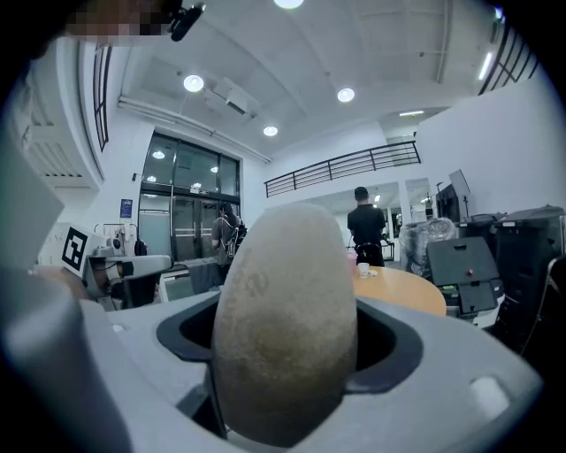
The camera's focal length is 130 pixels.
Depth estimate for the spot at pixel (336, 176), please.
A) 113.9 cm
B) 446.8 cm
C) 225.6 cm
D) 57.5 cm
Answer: B
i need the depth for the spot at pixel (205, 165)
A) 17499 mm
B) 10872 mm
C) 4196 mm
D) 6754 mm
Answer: C
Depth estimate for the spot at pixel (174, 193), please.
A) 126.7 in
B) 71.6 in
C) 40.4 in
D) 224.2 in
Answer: A
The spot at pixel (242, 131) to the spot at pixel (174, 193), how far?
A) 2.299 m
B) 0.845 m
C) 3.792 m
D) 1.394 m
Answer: C
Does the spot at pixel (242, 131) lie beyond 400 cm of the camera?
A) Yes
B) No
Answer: A
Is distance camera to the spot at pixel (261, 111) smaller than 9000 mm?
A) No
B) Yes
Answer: B
